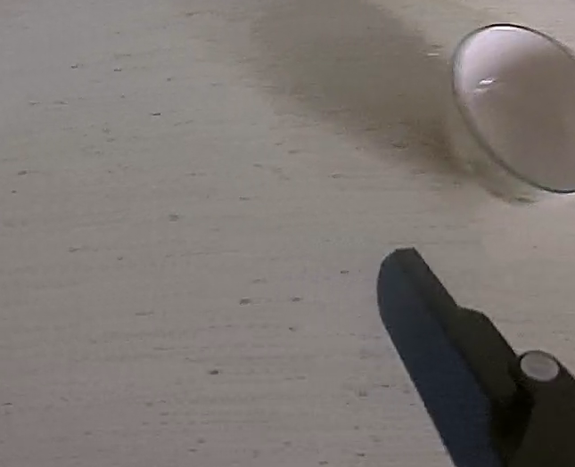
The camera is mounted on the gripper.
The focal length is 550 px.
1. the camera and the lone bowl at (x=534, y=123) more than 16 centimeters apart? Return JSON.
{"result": true}
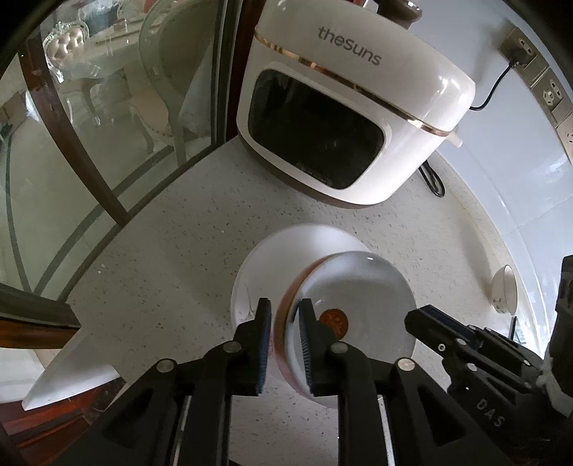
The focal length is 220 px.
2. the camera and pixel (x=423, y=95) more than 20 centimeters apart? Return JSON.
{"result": false}
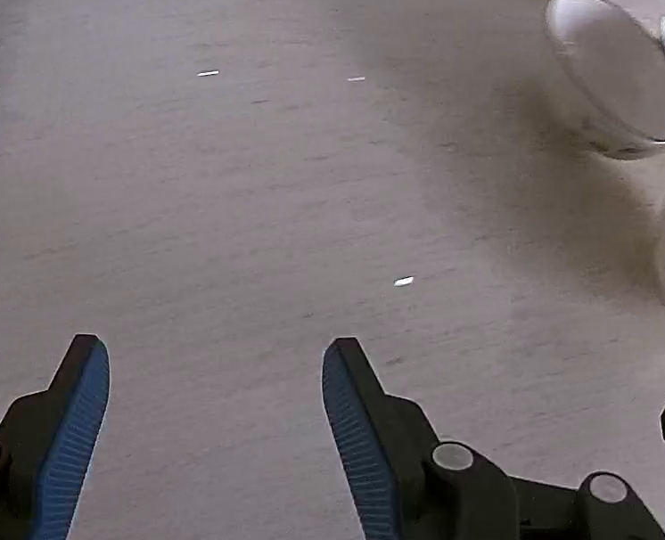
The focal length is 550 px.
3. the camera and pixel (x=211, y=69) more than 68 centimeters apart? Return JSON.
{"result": false}
